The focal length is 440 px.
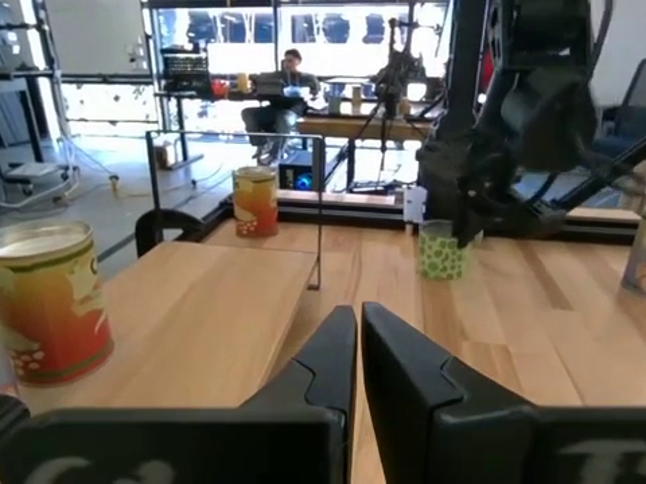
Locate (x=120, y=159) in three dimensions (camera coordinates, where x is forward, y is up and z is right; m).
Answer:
(3.774, 0.724, -1.775)

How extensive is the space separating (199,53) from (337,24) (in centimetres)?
116.0

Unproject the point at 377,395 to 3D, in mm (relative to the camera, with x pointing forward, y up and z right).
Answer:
(87, -31, 11)

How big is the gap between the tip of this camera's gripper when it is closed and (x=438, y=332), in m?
0.35

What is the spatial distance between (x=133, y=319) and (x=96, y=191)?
11.955 feet

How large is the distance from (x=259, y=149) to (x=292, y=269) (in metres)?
3.05

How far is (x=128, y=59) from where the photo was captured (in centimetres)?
373.0

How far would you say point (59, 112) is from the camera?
11.945 feet

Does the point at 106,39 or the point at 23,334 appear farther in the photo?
the point at 106,39

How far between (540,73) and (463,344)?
25.3 centimetres

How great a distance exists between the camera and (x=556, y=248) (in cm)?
64.5

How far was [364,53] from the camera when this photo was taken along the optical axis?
3.58m

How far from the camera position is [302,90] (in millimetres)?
3407

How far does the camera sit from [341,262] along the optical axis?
1.927 ft

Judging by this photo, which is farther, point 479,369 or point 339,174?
point 339,174

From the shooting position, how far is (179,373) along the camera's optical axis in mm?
311

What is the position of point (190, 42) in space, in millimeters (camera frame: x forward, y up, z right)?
(3741, 1727, -1148)

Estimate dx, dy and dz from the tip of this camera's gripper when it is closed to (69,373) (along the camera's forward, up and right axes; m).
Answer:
(0.183, -0.070, -0.182)

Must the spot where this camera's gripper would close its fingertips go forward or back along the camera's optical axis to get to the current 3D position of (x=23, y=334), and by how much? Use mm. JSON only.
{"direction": "forward", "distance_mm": 165}

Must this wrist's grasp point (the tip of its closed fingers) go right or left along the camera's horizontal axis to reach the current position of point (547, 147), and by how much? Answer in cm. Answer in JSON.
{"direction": "right", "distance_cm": 17.9}

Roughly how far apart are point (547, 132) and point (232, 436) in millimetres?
391

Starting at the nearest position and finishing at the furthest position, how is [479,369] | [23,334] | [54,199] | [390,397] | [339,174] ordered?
1. [390,397]
2. [23,334]
3. [479,369]
4. [339,174]
5. [54,199]

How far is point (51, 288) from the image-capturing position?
269 mm

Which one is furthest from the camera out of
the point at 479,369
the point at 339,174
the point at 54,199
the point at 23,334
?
the point at 54,199

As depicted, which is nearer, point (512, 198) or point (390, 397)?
point (390, 397)

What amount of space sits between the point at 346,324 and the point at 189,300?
0.34m

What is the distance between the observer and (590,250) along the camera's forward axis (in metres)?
0.64
